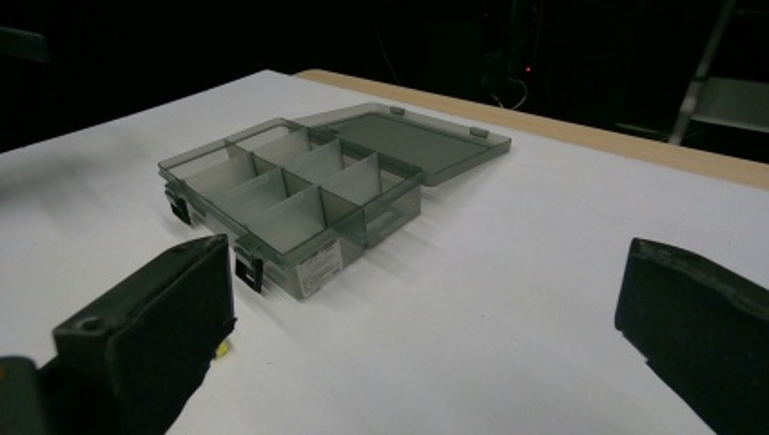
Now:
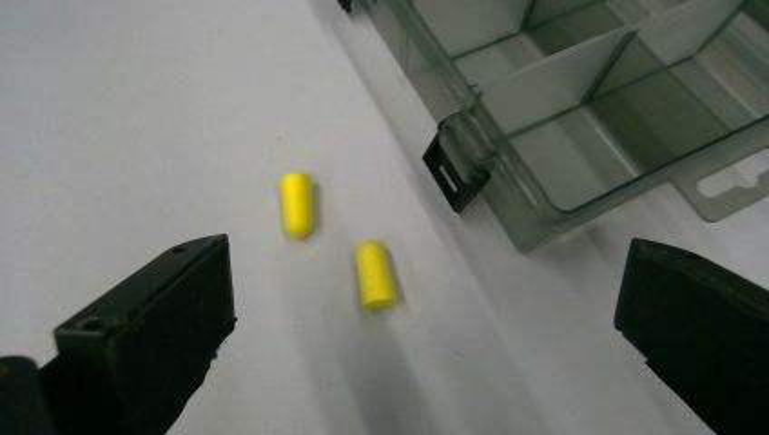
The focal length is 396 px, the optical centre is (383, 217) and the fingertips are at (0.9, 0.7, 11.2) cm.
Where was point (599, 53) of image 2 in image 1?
[310, 199]
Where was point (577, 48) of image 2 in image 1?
[292, 197]
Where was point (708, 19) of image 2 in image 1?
[366, 176]
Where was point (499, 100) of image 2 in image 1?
[264, 230]
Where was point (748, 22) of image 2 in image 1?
[386, 175]
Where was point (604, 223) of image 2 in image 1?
[346, 275]
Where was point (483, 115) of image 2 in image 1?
[252, 236]
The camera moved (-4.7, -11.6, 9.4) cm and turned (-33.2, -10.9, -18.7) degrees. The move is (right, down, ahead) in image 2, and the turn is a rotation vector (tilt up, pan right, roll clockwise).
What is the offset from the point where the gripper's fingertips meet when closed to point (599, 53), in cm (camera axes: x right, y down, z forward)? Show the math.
Same point in image 1: (310, 199)
Lens distortion: small
Without the rotation = (310, 199) rotated by (33.2, 10.9, 18.7) degrees = (435, -79)
Parallax in x = 435 - 599 = -164 px
Pixels from centre = 435 - 383 = 52 px
Depth = (focal length · move right - pixels from centre · move ahead) / parallax = (396 · (-4.7) - 52 · 9.4) / (-164) = (-1861.2 - 488.8) / (-164) = -2350 / (-164) = 14.3 cm
Right of the camera = (x - centre x) · depth / focal length = (599 - 383) · 14.3 / 396 = 7.8 cm
Down from the camera = (y - centre y) · depth / focal length = (53 - 217) · 14.3 / 396 = -5.9 cm
Offset = (right, down, depth) - fingertips = (7.8, -5.9, 14.3) - (0.9, 0.7, 11.2) = (6.9, -6.6, 3.1) cm
Would the fingertips close on that exact spot? no
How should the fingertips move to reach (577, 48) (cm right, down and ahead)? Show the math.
Same point in image 1: (292, 197)
Lens distortion: small
Without the rotation = (292, 197) rotated by (33.2, 10.9, 18.7) degrees = (415, -88)
Parallax in x = 415 - 577 = -162 px
Pixels from centre = 415 - 383 = 32 px
Depth = (focal length · move right - pixels from centre · move ahead) / parallax = (396 · (-4.7) - 32 · 9.4) / (-162) = (-1861.2 - 300.8) / (-162) = -2162 / (-162) = 13.3 cm
Right of the camera = (x - centre x) · depth / focal length = (577 - 383) · 13.3 / 396 = 6.5 cm
Down from the camera = (y - centre y) · depth / focal length = (48 - 217) · 13.3 / 396 = -5.7 cm
Offset = (right, down, depth) - fingertips = (6.5, -5.7, 13.3) - (0.9, 0.7, 11.2) = (5.6, -6.4, 2.1) cm
Would the fingertips close on that exact spot? no
